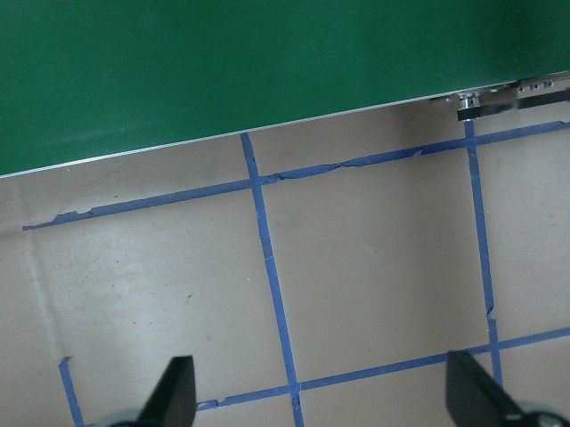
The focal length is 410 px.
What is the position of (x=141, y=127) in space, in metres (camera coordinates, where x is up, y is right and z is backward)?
(0.074, -0.128, -0.359)

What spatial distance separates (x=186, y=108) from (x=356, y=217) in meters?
0.214

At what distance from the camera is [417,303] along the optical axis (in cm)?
47.4

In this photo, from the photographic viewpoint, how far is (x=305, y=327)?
471 millimetres

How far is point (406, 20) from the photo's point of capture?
0.362 metres

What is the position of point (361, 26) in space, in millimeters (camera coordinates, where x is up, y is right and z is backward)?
(164, 63, -360)

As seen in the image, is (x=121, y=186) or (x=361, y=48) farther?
(x=121, y=186)

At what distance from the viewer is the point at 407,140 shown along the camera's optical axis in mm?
449

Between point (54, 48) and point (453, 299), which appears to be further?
point (453, 299)

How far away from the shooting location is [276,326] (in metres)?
0.468

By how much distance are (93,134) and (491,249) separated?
43.1 cm

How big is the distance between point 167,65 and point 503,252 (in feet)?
1.337

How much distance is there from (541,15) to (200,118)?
31.8 centimetres

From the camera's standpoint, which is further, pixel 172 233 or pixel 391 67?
pixel 172 233

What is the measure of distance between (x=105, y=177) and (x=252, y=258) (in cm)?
17.9

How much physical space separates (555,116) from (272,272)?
1.172 ft

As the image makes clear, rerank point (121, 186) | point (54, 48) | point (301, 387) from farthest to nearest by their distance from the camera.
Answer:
1. point (301, 387)
2. point (121, 186)
3. point (54, 48)

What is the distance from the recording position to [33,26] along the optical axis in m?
0.344

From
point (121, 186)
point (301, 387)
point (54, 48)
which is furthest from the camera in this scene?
point (301, 387)

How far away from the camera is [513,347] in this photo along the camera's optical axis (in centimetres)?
48.7

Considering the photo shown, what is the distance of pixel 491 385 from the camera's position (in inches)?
4.72

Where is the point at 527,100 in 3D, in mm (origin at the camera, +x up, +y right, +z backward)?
(107, 227, -390)

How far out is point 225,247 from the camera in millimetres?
454
